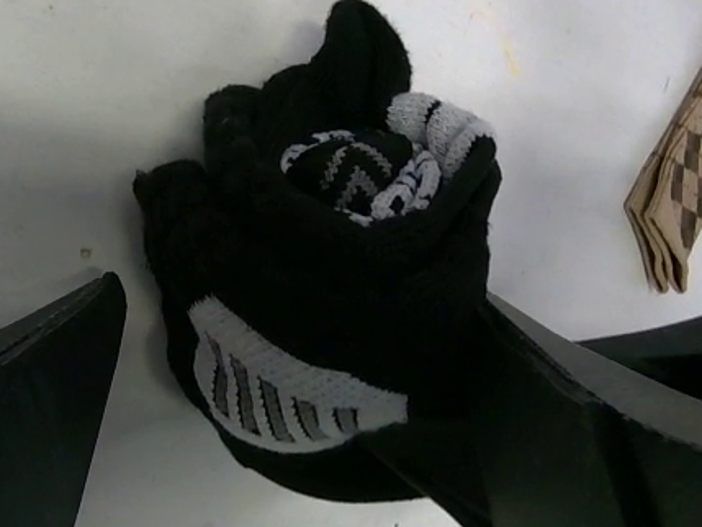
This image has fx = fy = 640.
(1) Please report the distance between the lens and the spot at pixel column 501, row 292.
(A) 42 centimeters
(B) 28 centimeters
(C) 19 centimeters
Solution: B
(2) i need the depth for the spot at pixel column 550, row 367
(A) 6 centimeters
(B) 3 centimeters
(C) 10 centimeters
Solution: C
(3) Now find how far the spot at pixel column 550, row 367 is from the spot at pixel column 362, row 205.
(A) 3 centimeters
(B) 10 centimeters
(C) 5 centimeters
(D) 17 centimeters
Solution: C
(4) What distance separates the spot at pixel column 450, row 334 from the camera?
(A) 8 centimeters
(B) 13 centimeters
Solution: B
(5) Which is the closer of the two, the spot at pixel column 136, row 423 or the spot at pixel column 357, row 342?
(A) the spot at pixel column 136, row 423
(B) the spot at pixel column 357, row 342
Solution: B
